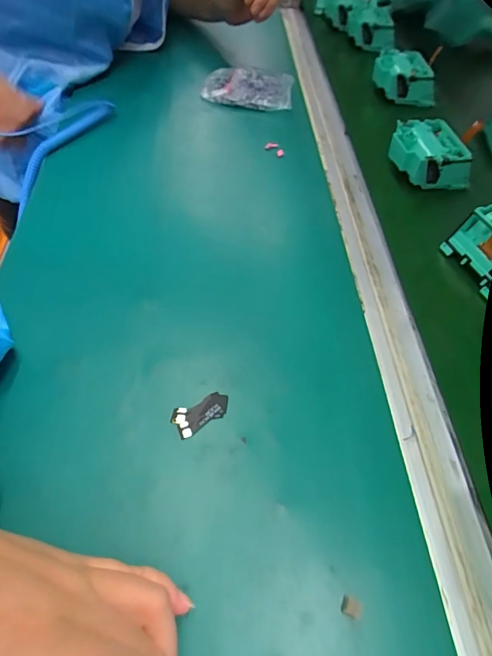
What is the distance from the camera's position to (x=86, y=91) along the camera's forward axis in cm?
52.0

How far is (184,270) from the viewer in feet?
1.79

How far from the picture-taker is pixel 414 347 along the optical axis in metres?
0.32

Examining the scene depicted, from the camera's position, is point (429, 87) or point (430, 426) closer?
point (430, 426)

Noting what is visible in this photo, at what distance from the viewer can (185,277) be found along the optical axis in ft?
1.80

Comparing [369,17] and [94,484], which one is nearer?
[94,484]

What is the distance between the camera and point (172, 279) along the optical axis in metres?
0.55

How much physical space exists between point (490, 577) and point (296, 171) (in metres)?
0.41

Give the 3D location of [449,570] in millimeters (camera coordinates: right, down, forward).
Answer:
(114, 136, 227)

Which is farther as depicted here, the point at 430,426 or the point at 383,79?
the point at 383,79

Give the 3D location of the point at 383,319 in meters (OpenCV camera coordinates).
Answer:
(0.112, -0.007, 0.331)

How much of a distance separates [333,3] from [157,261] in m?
0.68

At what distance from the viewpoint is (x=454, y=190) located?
45.9 cm

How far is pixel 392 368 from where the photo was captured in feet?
0.99

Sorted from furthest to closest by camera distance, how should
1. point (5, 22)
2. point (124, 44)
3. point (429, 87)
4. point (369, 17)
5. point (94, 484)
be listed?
point (369, 17) > point (124, 44) > point (429, 87) > point (5, 22) > point (94, 484)

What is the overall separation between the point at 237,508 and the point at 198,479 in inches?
1.13

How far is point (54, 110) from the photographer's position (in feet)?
1.67

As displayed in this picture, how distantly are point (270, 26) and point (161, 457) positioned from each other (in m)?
0.65

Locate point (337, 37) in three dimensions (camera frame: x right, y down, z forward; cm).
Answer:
(17.9, -56.7, 79.4)

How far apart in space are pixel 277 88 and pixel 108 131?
0.24 metres

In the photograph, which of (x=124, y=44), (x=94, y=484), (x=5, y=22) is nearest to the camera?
(x=94, y=484)

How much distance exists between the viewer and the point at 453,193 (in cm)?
46.1

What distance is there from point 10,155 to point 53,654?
564mm
